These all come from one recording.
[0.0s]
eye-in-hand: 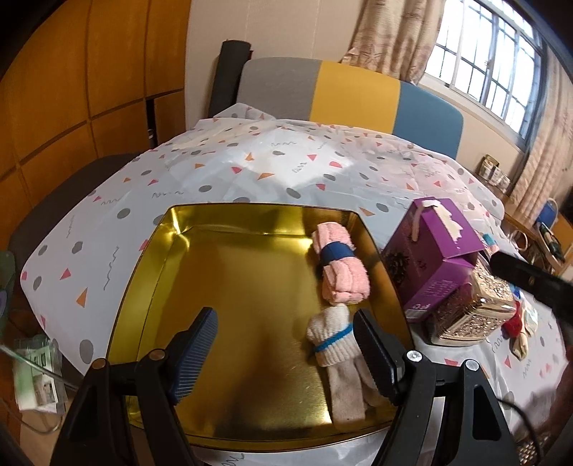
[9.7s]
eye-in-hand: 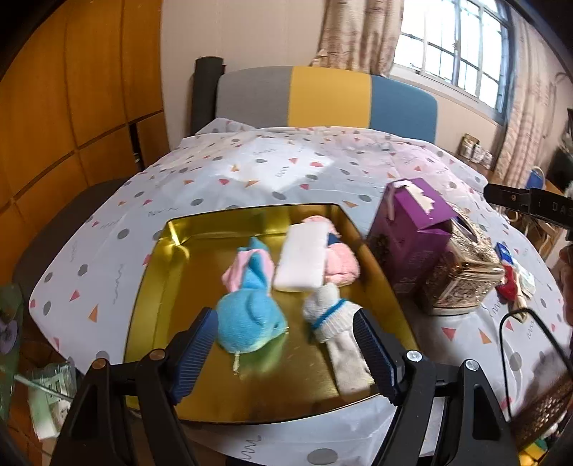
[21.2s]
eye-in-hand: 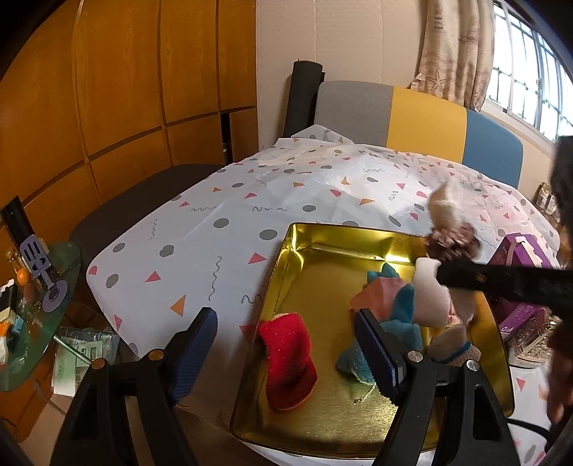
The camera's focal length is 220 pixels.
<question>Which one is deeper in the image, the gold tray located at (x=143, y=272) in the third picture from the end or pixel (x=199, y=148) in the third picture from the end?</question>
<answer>Of pixel (x=199, y=148) in the third picture from the end and the gold tray located at (x=143, y=272) in the third picture from the end, the more remote from the camera is pixel (x=199, y=148) in the third picture from the end.</answer>
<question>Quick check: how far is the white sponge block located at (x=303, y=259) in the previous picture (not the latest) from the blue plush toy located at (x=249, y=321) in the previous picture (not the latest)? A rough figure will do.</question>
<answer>Straight-line distance, the white sponge block located at (x=303, y=259) in the previous picture (not the latest) to the blue plush toy located at (x=249, y=321) in the previous picture (not the latest): 121 millimeters.</answer>
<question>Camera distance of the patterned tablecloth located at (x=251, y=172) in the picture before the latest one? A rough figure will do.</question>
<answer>The patterned tablecloth located at (x=251, y=172) in the picture before the latest one is at a depth of 518 millimeters.</answer>
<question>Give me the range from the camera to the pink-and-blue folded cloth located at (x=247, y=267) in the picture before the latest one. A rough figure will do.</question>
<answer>In camera coordinates, the pink-and-blue folded cloth located at (x=247, y=267) in the picture before the latest one has a depth of 225 millimeters.</answer>
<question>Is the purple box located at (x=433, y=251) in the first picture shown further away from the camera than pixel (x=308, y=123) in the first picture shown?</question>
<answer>no</answer>
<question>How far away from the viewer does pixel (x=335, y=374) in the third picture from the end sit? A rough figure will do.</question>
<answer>The range from the camera to pixel (x=335, y=374) in the third picture from the end is 174 millimeters.</answer>
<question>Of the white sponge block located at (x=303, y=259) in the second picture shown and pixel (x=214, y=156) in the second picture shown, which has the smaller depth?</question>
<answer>Of the white sponge block located at (x=303, y=259) in the second picture shown and pixel (x=214, y=156) in the second picture shown, the camera is closer to the white sponge block located at (x=303, y=259) in the second picture shown.</answer>
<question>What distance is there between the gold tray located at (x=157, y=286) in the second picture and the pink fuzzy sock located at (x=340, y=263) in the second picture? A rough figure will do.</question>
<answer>Between the gold tray located at (x=157, y=286) in the second picture and the pink fuzzy sock located at (x=340, y=263) in the second picture, the distance is 244 millimeters.</answer>
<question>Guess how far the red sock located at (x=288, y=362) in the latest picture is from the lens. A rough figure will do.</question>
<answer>The range from the camera to the red sock located at (x=288, y=362) in the latest picture is 180 millimeters.</answer>
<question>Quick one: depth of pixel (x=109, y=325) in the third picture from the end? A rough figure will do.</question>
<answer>Seen from the camera, pixel (x=109, y=325) in the third picture from the end lies at a depth of 198 millimeters.</answer>
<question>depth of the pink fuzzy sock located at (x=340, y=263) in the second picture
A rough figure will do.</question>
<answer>The z-distance from the camera to the pink fuzzy sock located at (x=340, y=263) in the second picture is 270 millimeters.</answer>
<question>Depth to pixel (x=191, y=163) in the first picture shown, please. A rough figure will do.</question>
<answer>The camera is separated from pixel (x=191, y=163) in the first picture shown by 475 millimeters.</answer>
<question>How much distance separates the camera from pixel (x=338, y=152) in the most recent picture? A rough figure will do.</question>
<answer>Measured from the camera, pixel (x=338, y=152) in the most recent picture is 746 millimeters away.</answer>
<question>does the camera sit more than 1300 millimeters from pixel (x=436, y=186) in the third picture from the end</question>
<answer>no</answer>
